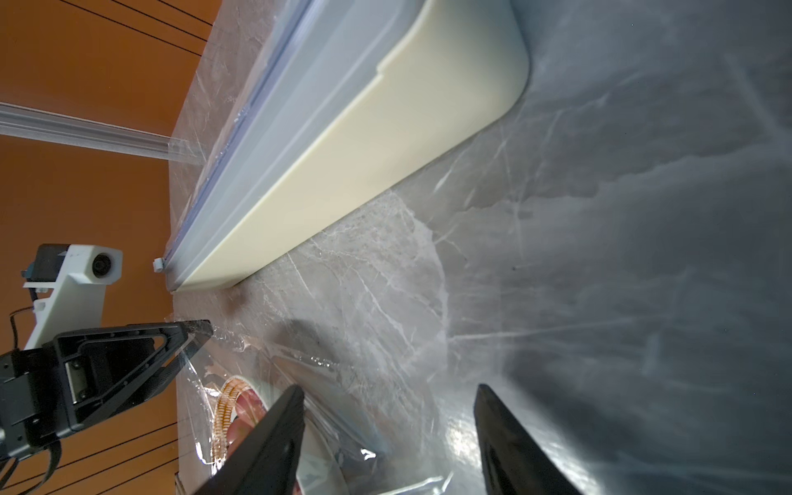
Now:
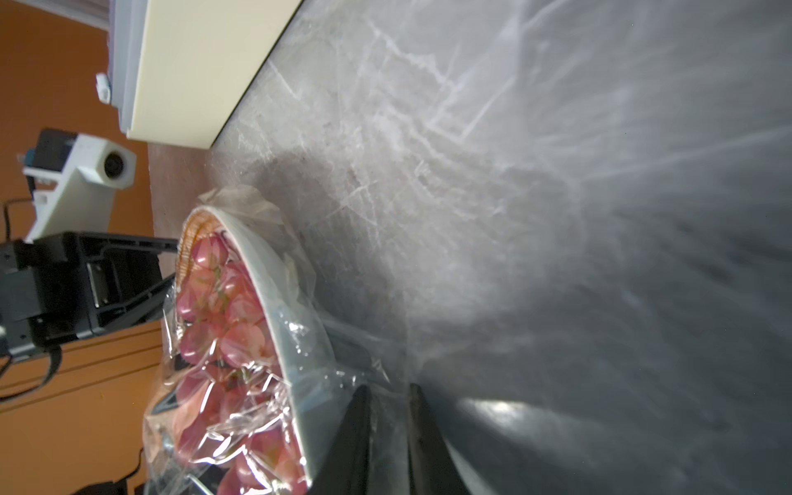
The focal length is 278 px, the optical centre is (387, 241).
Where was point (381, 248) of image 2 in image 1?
[377, 436]
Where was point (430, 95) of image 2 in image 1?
[401, 349]
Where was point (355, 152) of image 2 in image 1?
[356, 358]
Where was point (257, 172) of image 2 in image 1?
[280, 331]
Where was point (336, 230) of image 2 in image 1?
[345, 408]
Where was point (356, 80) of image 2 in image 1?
[354, 310]
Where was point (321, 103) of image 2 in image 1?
[330, 310]
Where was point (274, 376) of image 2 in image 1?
out of view
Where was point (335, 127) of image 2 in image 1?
[341, 333]
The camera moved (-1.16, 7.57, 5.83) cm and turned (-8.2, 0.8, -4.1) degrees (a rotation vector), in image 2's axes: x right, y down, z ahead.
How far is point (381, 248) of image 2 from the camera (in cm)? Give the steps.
In image 1: (377, 436)
Lens distortion: small, but non-square pixels can throw off triangulation
Depth by eye ≈ 11.1 cm
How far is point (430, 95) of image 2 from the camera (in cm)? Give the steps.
In image 1: (401, 349)
Lens distortion: small, but non-square pixels can throw off triangulation
Depth by eye ≈ 9.1 cm
